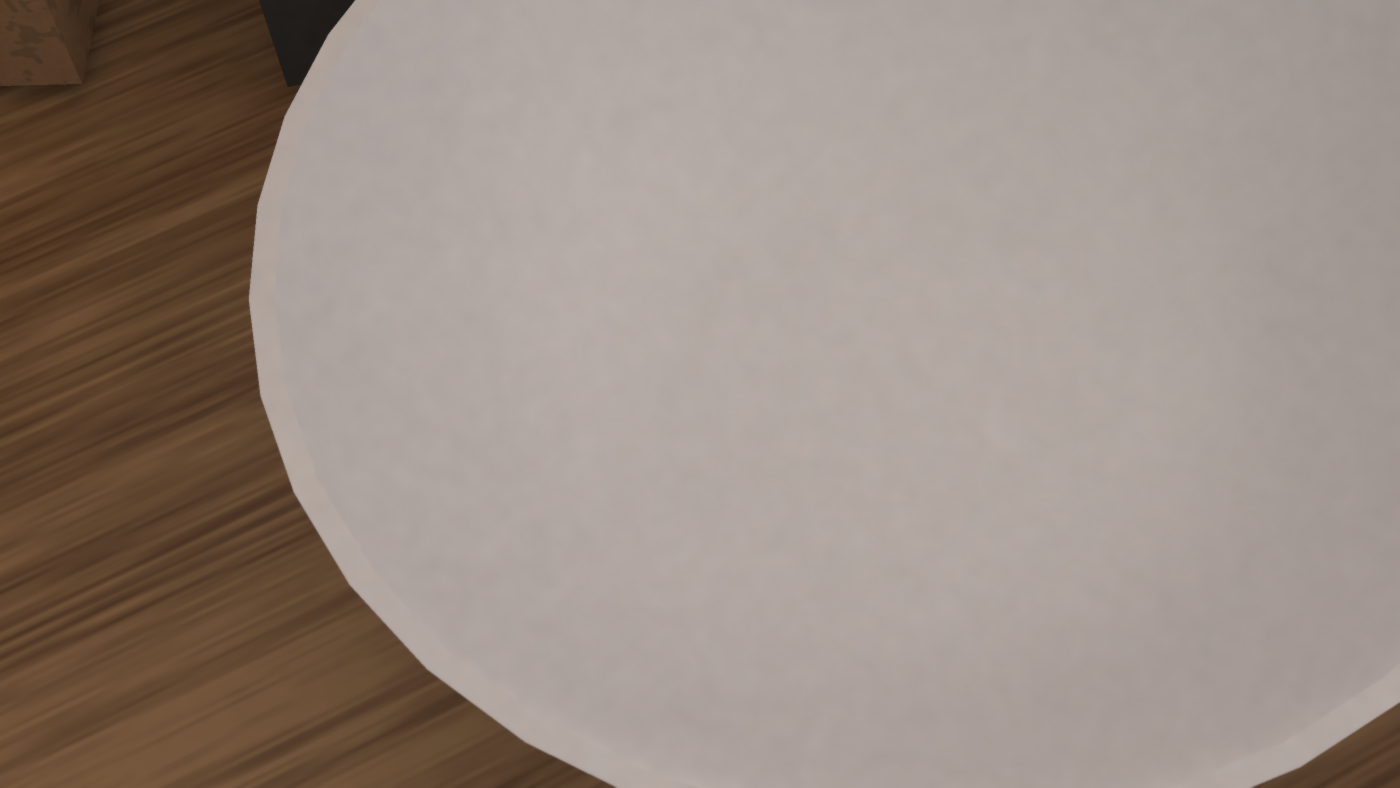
Between the spot at pixel (268,456) and the bowl @ (857,377), what's the distance? Tell me briefly.
Approximately 8.1cm.
Looking at this photo, what's the depth of the spot at pixel (680,187)? Answer in a sentence.
Its depth is about 31.6cm.
How far does the camera sit from the spot at pixel (427,244)? Tell me briefly.
About 29.3cm.
How far into the scene is the bowl @ (857,377), counting from the camera? Answer in a sentence.
Its depth is about 30.1cm.
Let me check the distance from the spot at pixel (299,310) to the spot at pixel (680,187). Tell me briefly.
Around 6.9cm, point to point.
The spot at pixel (299,310) is less than 10cm from camera, true?
no
how far is the spot at pixel (959,550) from the spot at pixel (715,487) in real life
Tell me briefly.
Straight line: 3.3cm.
Is the spot at pixel (959,550) out past 49cm from the camera?
no
